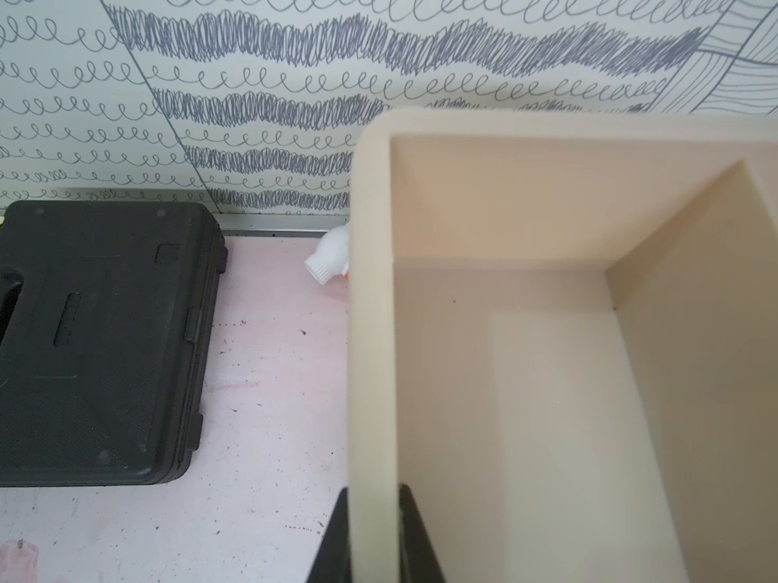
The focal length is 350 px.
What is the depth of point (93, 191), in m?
0.39
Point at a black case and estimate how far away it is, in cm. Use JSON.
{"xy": [70, 404], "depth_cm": 26.6}
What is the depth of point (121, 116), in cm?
30.8
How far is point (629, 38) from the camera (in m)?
0.25
